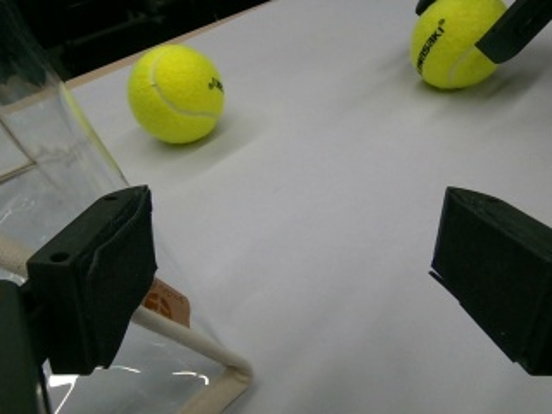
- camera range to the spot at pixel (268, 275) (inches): 7.0
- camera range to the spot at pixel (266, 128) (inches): 11.1
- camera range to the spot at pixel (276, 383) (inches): 5.5
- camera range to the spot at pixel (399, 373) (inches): 5.4
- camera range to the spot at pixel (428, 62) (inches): 10.6
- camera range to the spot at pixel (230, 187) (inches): 9.2
